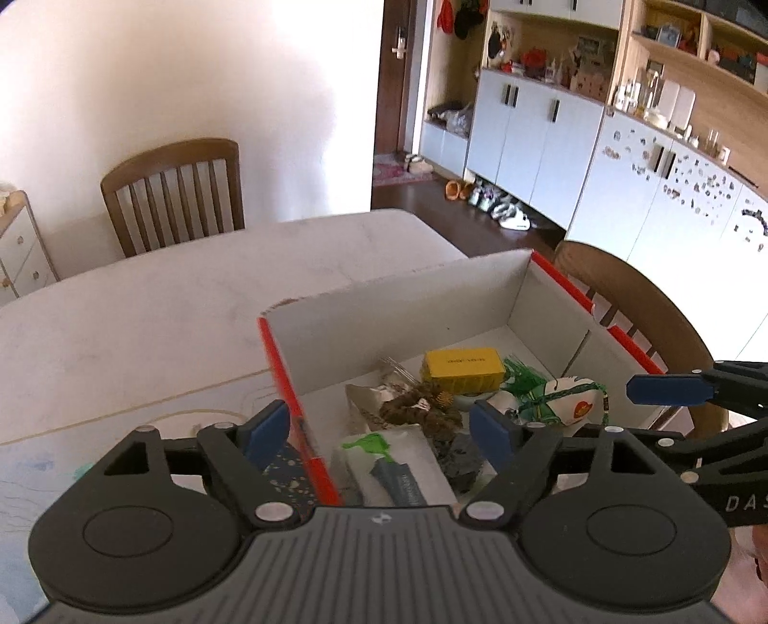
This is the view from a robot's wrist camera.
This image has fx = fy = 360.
Measured horizontally, which side edge of the photo is a shorter distance from the green-and-white pouch seen at (567, 401): right or left?
1: left 2: right
2
Suppose the green-and-white pouch seen at (567, 401) gets flicked horizontally so it leaves the picture as soon as possible. Does it go right or left?
1: left 2: right
2
